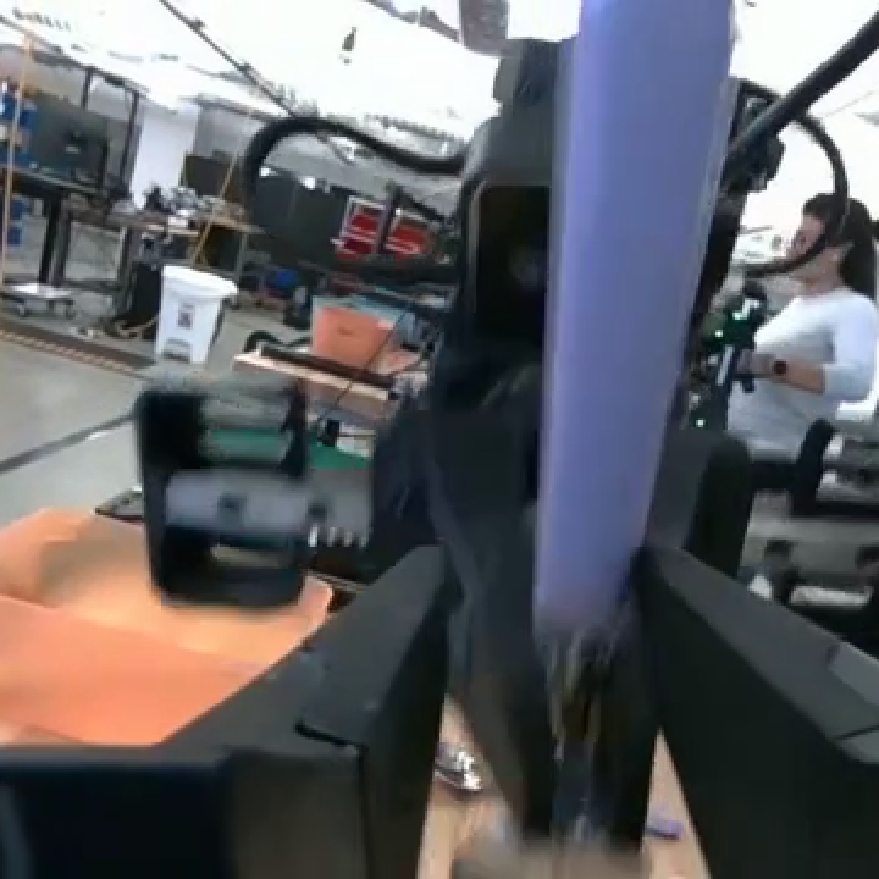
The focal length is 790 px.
The lavender handle at (601, 587) — depth, in centimeters? Digits only. 11
